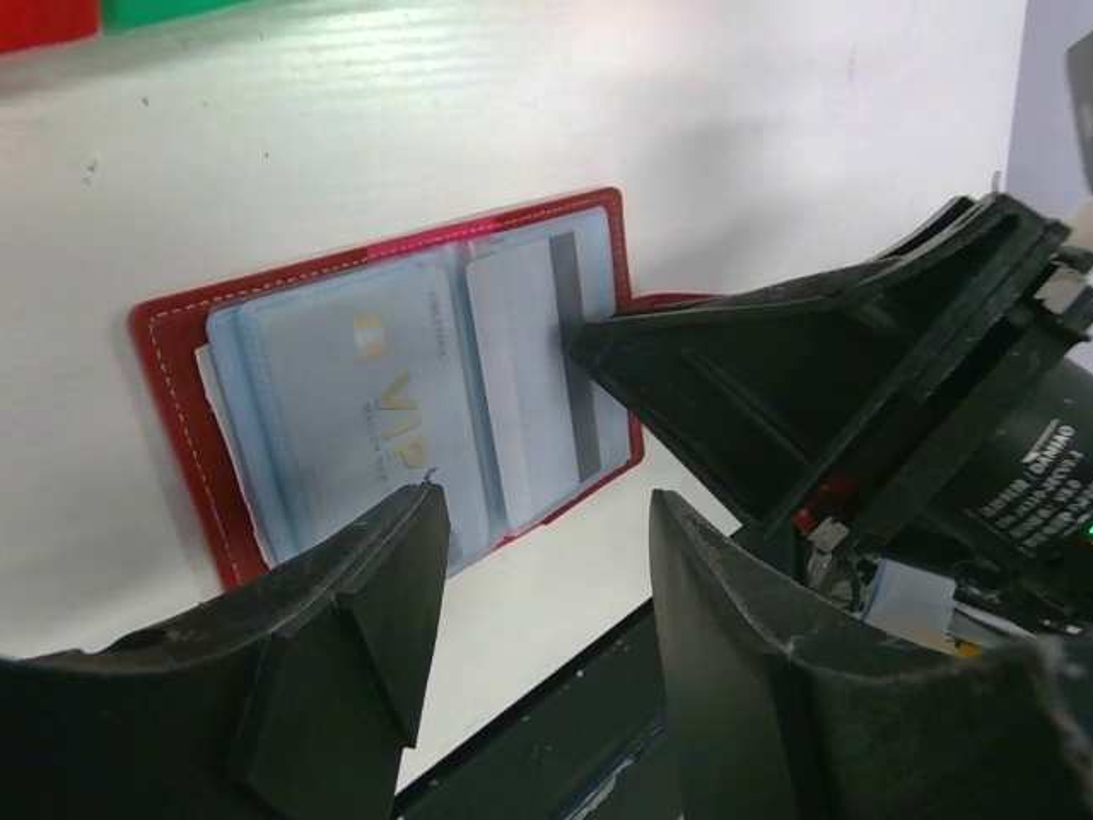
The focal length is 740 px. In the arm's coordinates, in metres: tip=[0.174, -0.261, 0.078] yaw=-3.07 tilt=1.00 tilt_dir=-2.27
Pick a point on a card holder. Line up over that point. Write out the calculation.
Card holder: at (359, 371)
Going straight down, the gripper lands at: (370, 440)
Offset right in the picture ≈ -0.002 m
Offset up in the picture ≈ 0.018 m
Picture right, in the arm's axes = (cos(yaw), sin(yaw)) = (cos(-3.07), sin(-3.07)) = (-0.997, -0.072)
Picture up, in the arm's axes = (-sin(yaw), cos(yaw)) = (0.072, -0.997)
Move = offset right × picture right + offset up × picture up = -0.002 × (-0.997, -0.072) + 0.018 × (0.072, -0.997) = (0.003, -0.018) m
Goal = tip + move = (0.174, -0.261) + (0.003, -0.018) = (0.177, -0.279) m
Length of the move = √(0.003² + (-0.018)²) = 0.018 m
Already lined up (within 0.02 m)? 0.018 < 0.02, so yes
